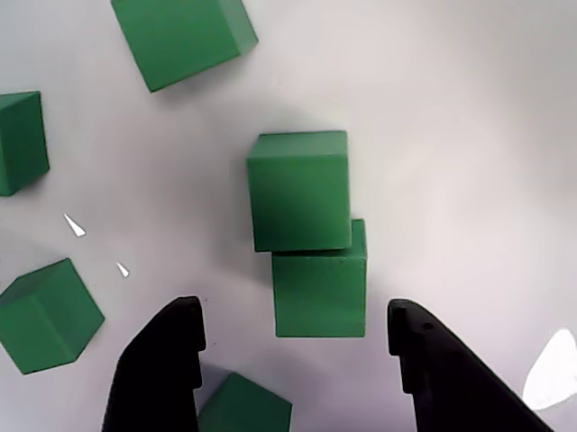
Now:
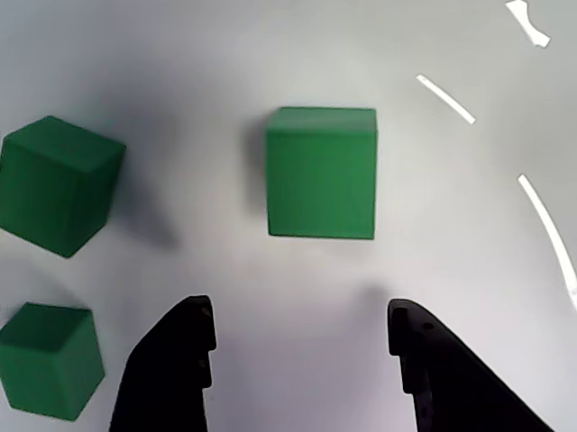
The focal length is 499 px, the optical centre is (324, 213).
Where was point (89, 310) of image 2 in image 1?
[68, 258]
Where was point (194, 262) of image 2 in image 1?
[136, 161]
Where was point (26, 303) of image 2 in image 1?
[18, 277]
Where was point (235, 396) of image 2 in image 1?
[231, 296]
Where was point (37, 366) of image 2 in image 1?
[23, 317]
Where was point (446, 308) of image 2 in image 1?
[392, 108]
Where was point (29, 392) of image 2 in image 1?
[27, 351]
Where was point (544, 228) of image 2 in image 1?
out of view
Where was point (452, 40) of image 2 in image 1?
out of view
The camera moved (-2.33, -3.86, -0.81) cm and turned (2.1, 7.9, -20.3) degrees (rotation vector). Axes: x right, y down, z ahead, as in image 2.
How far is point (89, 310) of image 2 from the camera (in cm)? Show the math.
Match in image 1: (68, 258)
Lens distortion: too large to triangulate
Estimated depth ~ 12.0 cm
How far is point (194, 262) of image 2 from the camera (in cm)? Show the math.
Match in image 1: (136, 161)
Lens distortion: too large to triangulate
Estimated depth ~ 11.6 cm
